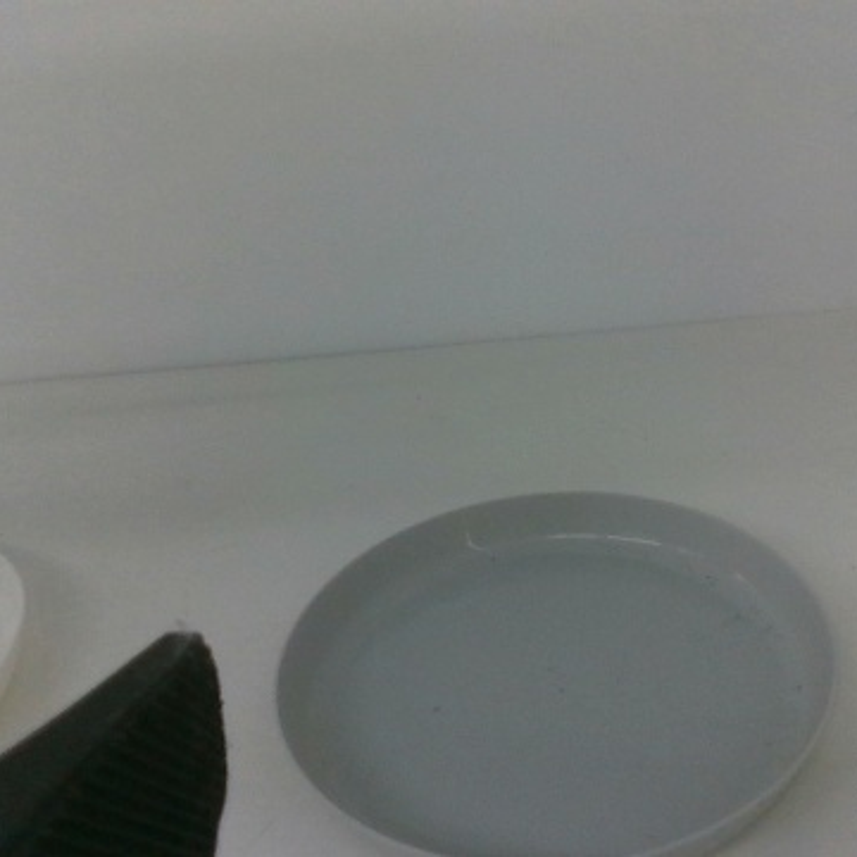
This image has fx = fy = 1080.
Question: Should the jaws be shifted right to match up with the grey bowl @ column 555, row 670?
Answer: yep

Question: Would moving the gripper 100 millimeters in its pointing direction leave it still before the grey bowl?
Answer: yep

